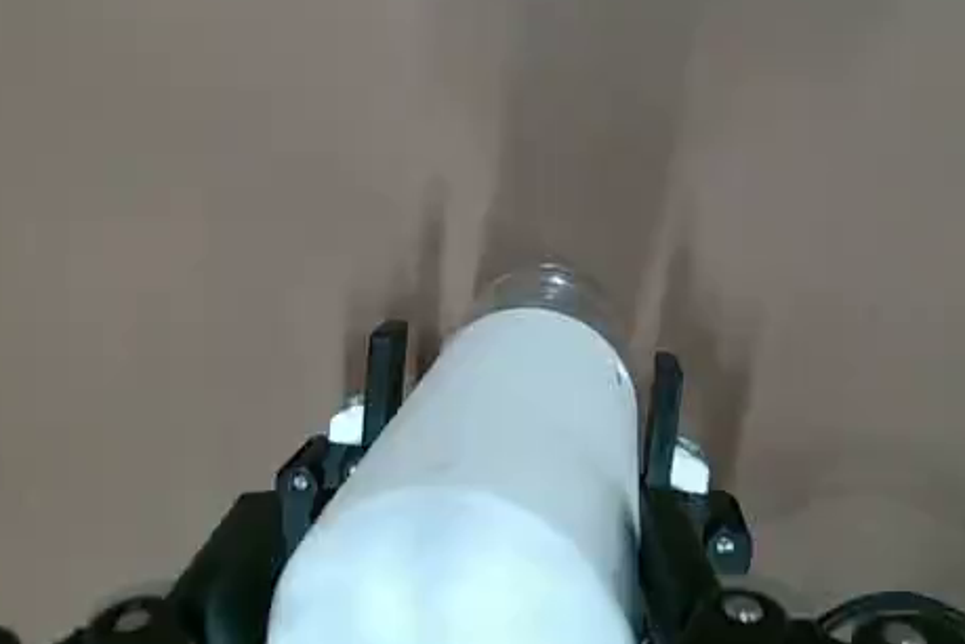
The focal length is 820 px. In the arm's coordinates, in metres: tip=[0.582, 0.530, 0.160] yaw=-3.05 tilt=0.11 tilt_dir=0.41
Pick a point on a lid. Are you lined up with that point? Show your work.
Lid: pixel (463, 539)
Going straight down, the gripper lands at: (464, 509)
Offset right in the picture: about 0.006 m
Offset up in the picture: about 0.015 m (as if seen from straight overhead; perspective puts the point's pixel below the landing spot)
Picture right, in the arm's axes = (cos(yaw), sin(yaw)) = (cos(-3.05), sin(-3.05)) = (-0.996, -0.091)
Picture up, in the arm's axes = (-sin(yaw), cos(yaw)) = (0.091, -0.996)
Move = offset right * picture right + offset up * picture up = 0.006 * (-0.996, -0.091) + 0.015 * (0.091, -0.996) = (-0.005, -0.015) m
New position = tip + move = (0.582, 0.530) + (-0.005, -0.015) = (0.577, 0.515) m
Distance to move = sqrt((-0.005)^2 + (-0.015)^2) = 0.016 m
Lined up (within 0.02 m)? 0.016 < 0.02, so yes
